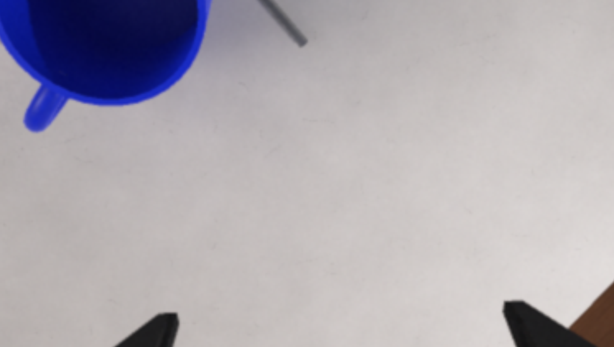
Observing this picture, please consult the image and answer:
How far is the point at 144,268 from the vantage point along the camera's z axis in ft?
1.188

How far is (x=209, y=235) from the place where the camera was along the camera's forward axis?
1.171 ft

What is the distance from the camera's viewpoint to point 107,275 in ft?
1.185

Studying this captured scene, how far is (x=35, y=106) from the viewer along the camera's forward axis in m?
0.229
